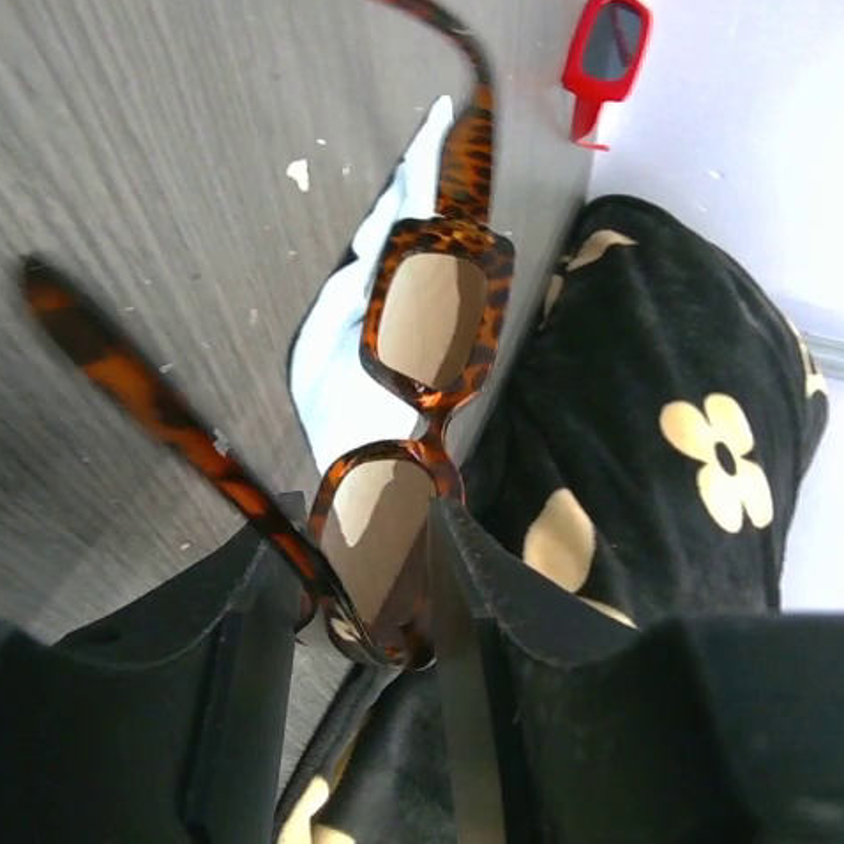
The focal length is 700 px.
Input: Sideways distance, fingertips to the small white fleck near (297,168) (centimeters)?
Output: 1.7cm left
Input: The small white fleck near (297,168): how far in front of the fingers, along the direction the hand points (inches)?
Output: 3.0in
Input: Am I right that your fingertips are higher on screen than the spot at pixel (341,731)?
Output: yes
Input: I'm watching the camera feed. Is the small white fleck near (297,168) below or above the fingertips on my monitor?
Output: above
